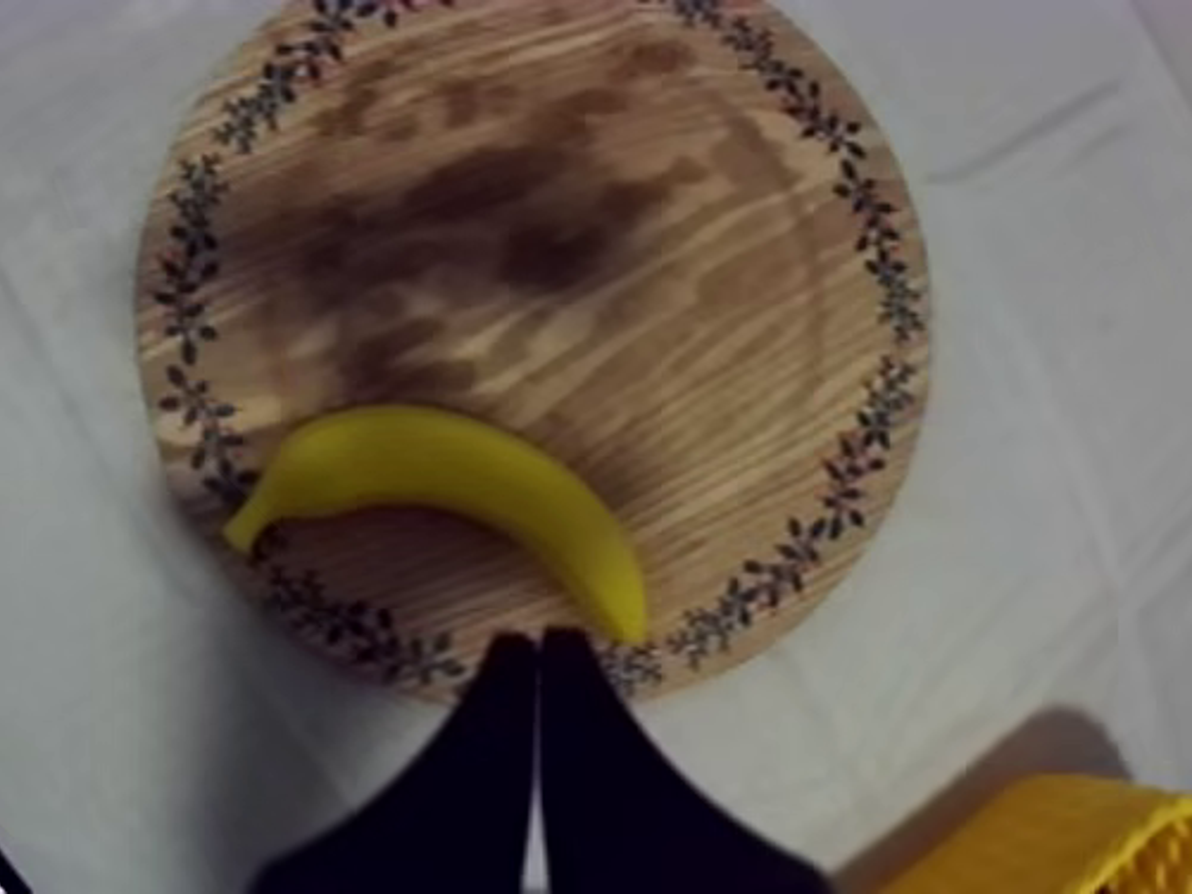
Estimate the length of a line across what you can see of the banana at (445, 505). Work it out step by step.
True size ≈ 12.4 cm
Endpoints: (266, 464), (630, 548)
Size in pixels = sqrt((630 - 266)^2 + (548 - 464)^2) = 374 px
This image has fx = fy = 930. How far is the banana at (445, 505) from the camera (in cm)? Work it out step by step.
Distance from the camera = focal length * true size / size in pixels = 930 * 12.4 / 374 = 30.8 cm
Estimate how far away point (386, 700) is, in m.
0.323
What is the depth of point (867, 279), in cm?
34.8
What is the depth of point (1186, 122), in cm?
39.8
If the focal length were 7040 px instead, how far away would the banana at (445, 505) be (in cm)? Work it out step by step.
Distance from the camera = focal length * true size / size in pixels = 7040 * 12.4 / 374 = 233.4 cm
